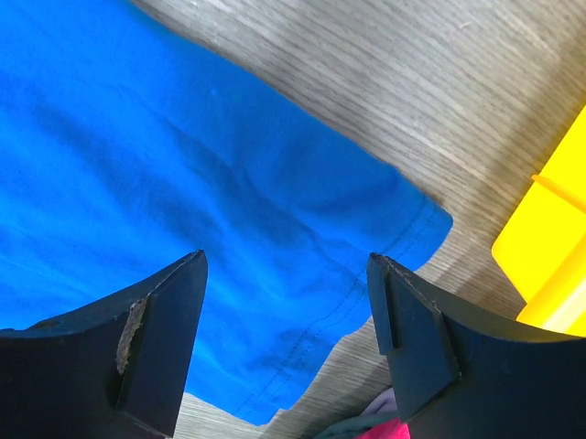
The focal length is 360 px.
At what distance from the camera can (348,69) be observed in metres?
0.144

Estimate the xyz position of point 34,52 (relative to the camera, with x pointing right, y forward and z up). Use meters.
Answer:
(-0.096, 0.131, 0.061)

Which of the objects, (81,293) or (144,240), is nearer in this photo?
(144,240)

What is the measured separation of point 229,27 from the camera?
0.134 metres

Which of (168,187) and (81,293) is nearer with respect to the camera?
(168,187)

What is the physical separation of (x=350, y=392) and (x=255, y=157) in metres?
0.190

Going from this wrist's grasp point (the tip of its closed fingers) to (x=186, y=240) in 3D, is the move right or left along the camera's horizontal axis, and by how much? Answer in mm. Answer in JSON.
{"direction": "left", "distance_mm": 48}

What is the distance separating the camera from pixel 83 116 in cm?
14.4

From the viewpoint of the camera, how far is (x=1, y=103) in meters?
0.139

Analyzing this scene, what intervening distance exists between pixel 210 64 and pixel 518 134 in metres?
0.139

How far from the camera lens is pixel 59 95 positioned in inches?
5.48

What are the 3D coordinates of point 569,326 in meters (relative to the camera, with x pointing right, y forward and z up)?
(0.106, 0.137, -0.042)

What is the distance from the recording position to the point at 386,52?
0.141 m

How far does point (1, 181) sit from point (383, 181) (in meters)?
0.168

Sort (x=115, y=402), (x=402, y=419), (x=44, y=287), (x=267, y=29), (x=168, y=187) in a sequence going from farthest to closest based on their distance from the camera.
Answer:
(x=44, y=287) → (x=168, y=187) → (x=267, y=29) → (x=402, y=419) → (x=115, y=402)

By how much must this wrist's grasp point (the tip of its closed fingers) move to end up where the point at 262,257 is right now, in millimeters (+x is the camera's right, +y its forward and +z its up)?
(-13, 24, -1)

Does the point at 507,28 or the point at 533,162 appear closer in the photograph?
the point at 507,28

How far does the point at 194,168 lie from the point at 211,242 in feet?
0.125

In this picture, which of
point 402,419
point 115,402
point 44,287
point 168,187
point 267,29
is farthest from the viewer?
point 44,287

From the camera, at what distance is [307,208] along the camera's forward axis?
0.537ft

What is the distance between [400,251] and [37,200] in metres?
0.171

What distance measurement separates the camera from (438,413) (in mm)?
84

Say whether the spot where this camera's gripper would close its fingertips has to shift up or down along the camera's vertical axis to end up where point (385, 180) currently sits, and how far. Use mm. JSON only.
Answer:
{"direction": "up", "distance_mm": 35}

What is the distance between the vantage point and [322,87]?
0.147 meters

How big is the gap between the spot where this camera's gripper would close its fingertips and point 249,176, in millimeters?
40

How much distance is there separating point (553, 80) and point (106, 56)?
18.1 centimetres

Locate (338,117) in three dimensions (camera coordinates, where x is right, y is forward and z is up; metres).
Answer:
(0.019, 0.154, 0.044)
